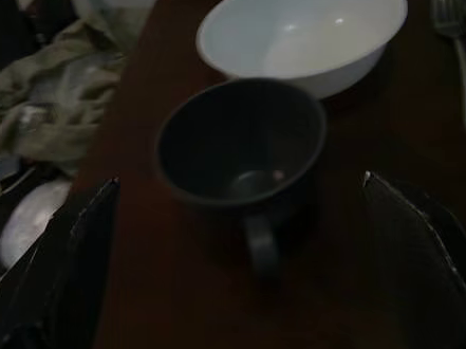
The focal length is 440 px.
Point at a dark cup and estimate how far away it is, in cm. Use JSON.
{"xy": [241, 146], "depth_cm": 29.7}
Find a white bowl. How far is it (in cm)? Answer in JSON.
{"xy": [312, 28], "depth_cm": 39.7}
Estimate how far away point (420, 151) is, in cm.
28.6
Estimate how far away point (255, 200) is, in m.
0.22
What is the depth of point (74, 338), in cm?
7.4
